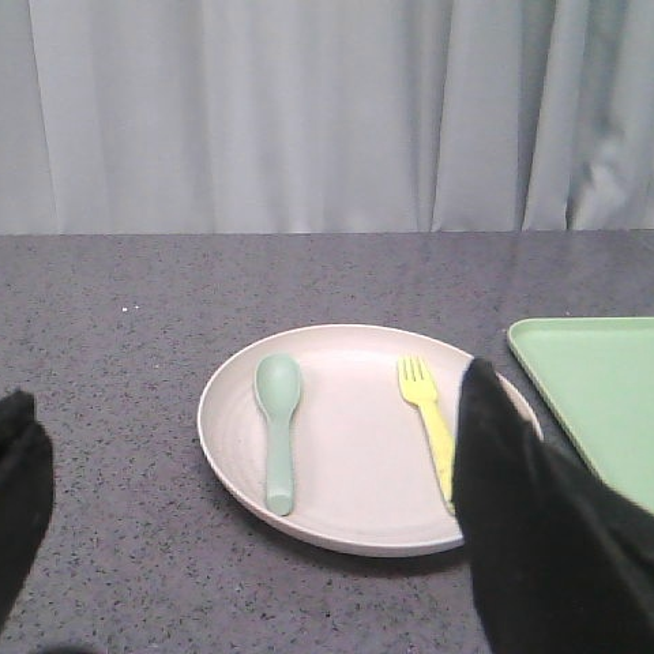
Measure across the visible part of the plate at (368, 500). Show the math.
Physical span ≈ 15.6 cm
Opposite edges: (199, 430), (426, 444)
Apparent span = √((426 - 199)² + (444 - 430)²) = 227 px
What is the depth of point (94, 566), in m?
0.371
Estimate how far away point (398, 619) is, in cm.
34.5
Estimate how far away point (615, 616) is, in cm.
7.1
